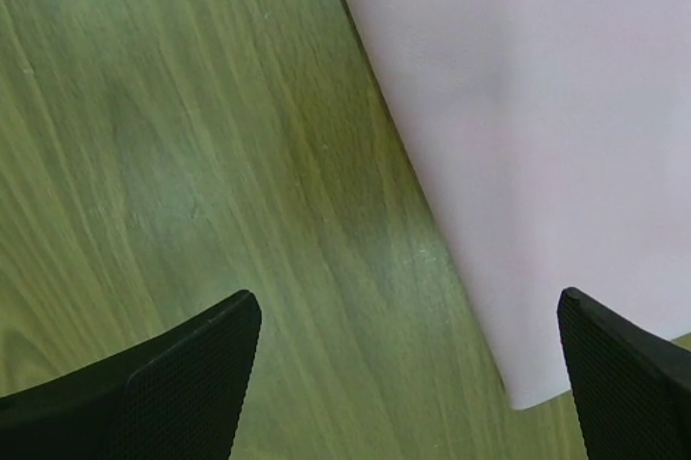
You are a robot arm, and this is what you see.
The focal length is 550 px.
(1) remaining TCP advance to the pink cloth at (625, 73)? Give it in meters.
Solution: Roughly 0.076 meters
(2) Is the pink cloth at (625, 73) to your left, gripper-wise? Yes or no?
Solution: No
